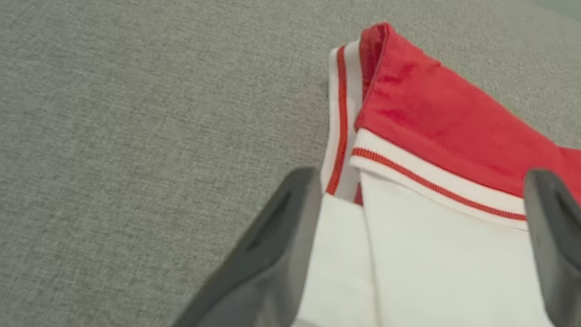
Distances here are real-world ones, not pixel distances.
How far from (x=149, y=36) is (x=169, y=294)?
0.375ft

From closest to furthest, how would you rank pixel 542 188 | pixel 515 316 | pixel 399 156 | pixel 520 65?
pixel 542 188, pixel 515 316, pixel 399 156, pixel 520 65

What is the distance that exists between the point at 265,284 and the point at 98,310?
0.092 metres

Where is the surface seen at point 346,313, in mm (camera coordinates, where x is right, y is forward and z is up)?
(16, 146, -43)

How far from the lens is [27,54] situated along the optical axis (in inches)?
8.10

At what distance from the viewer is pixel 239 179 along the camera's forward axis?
0.186 m

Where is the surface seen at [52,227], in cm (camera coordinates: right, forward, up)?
(-6.8, 16.6, -1.8)

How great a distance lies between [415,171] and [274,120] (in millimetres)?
62

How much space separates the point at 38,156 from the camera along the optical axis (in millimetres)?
180

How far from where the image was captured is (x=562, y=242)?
75 mm

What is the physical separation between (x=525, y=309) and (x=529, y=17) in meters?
0.260

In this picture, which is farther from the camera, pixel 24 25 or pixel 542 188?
pixel 24 25

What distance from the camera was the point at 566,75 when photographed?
0.283 meters

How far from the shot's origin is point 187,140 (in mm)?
193

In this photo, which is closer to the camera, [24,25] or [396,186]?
[396,186]

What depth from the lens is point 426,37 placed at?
27.1 centimetres

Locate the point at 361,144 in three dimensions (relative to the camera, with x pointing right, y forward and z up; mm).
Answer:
(24, 170, 7)

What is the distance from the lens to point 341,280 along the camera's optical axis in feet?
0.490

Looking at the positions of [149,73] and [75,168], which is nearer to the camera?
[75,168]

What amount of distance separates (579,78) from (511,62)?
5.3 cm

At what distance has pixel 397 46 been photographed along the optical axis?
0.625 feet

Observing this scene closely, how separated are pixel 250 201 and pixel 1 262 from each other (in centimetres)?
7.1

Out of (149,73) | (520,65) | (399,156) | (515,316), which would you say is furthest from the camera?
(520,65)
